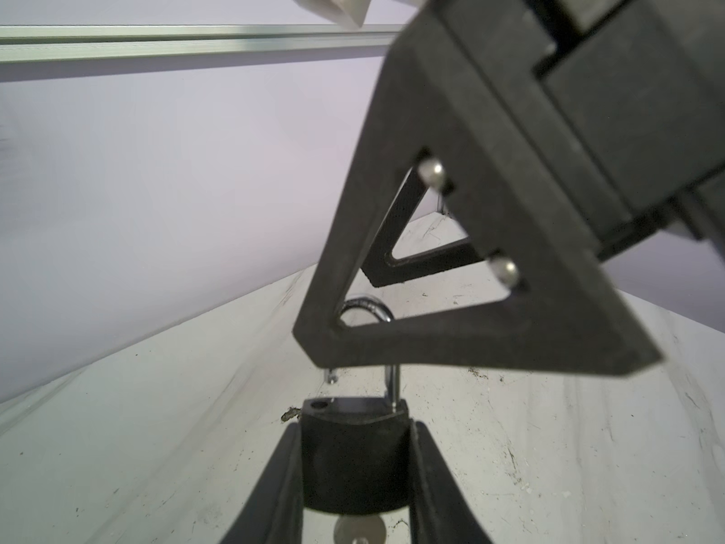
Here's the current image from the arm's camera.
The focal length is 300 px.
Q1. How far away does the spot at pixel 132,394 sit from the point where this was shot?
A1. 42.4 cm

Q2. Give the pixel coordinates of the dark padlock.
A2. 355,461

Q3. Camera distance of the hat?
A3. Not in frame

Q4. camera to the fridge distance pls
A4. No fridge visible

